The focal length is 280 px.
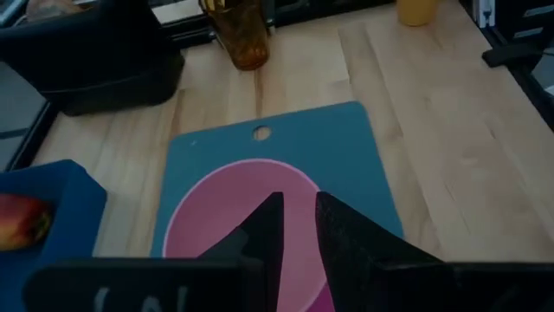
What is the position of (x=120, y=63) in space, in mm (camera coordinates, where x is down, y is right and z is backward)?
(-141, -235, -413)

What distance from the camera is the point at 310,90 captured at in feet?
1.374

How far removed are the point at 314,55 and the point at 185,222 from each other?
1.094 feet

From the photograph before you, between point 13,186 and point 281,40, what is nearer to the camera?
point 13,186

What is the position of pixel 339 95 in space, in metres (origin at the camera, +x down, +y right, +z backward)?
(-0.090, 0.087, -0.401)

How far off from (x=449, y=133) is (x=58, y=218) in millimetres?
460

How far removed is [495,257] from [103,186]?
1.584 ft

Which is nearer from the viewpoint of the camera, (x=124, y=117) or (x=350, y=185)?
(x=350, y=185)

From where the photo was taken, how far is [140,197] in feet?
1.249

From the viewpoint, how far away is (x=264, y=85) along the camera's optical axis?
0.447m

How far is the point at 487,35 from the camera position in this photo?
1.323 feet

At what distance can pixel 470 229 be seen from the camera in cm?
27.3

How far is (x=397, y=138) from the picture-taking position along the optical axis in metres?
0.345

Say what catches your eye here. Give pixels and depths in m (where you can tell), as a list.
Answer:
- bowl [247,204]: 0.307 m
- toaster [86,52]: 0.397 m
- amber glass [243,32]

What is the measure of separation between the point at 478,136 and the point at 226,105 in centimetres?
34.1

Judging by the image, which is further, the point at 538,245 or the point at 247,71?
the point at 247,71

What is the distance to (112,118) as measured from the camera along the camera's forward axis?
48.7cm

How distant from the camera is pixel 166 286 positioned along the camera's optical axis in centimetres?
3.5
